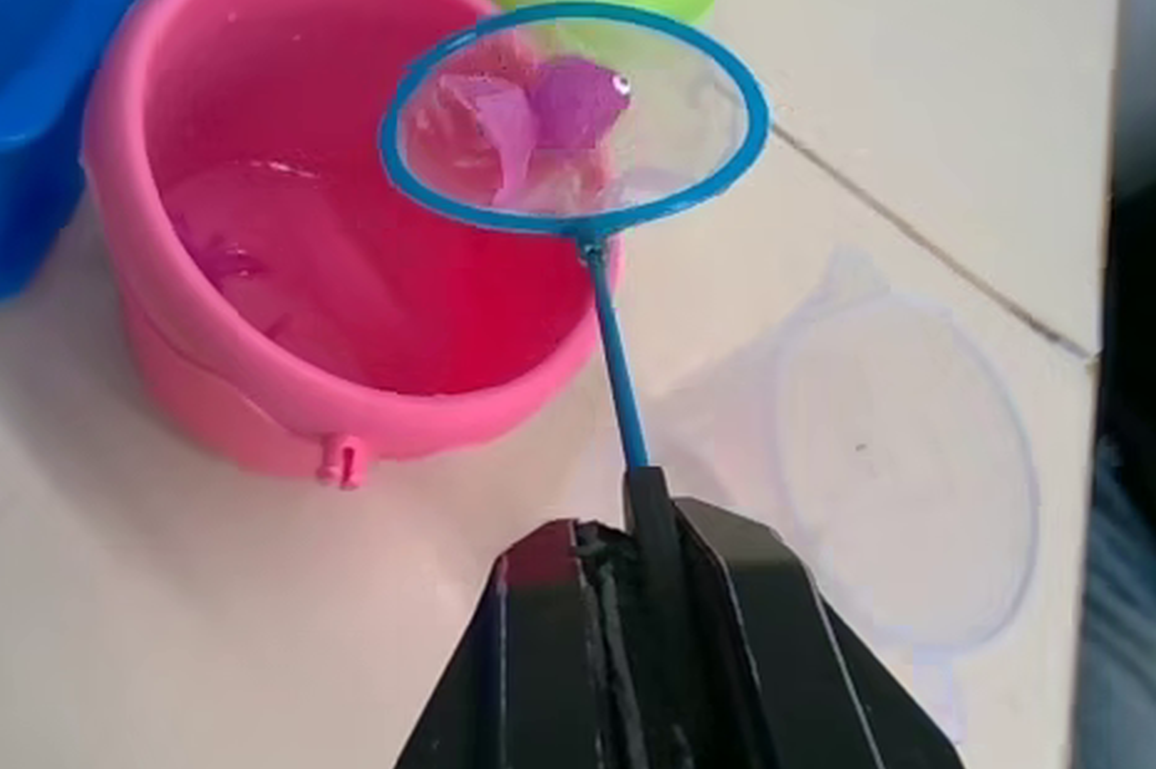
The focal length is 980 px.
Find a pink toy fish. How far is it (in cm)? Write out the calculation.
Position in the image: (574, 97)
Edges: (485, 136), (621, 76)
Size in pixels = √((621 - 485)² + (136 - 76)²) = 149 px
True size ≈ 3.0 cm
Depth = focal length × true size / size in pixels = 980 × 3.0 / 149 = 19.7 cm
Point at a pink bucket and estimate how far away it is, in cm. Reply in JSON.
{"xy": [321, 326], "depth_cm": 27.1}
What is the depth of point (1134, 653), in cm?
81.3
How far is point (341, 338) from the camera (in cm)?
27.2
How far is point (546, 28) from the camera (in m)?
0.204
